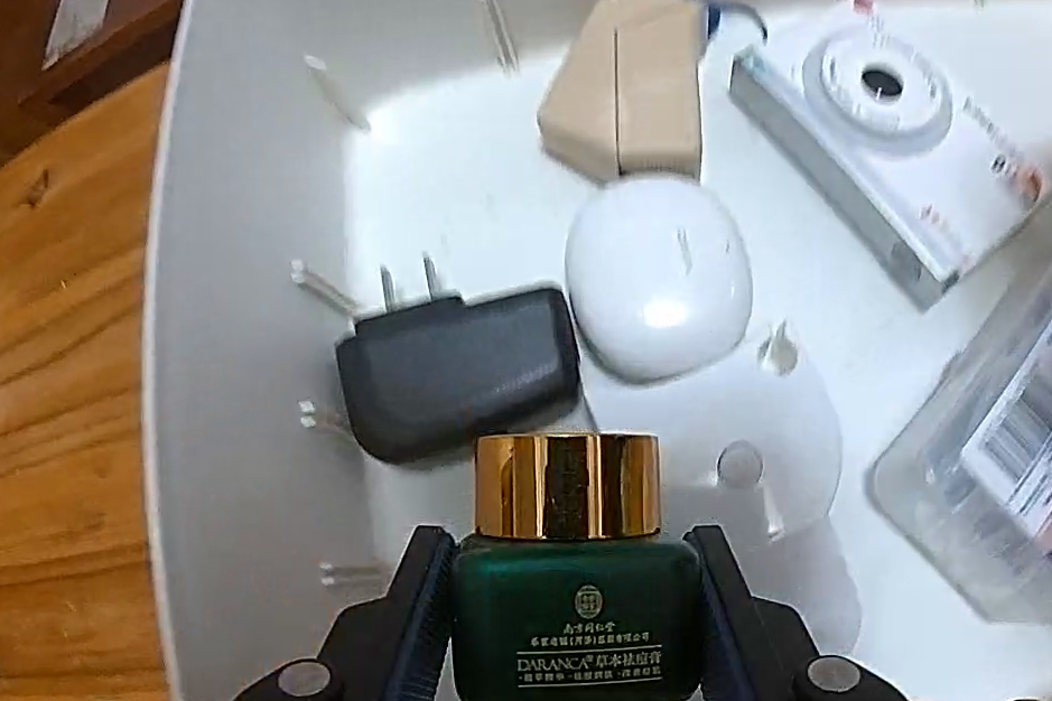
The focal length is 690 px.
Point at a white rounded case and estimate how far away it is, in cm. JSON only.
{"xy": [655, 283], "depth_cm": 16.0}
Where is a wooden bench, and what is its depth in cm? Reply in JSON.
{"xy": [25, 315], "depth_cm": 21.9}
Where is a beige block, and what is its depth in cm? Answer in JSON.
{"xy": [629, 91], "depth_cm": 17.2}
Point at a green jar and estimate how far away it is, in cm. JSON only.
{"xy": [569, 631], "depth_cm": 8.8}
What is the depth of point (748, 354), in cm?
15.6
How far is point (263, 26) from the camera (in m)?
0.152
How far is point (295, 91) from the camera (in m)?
0.172
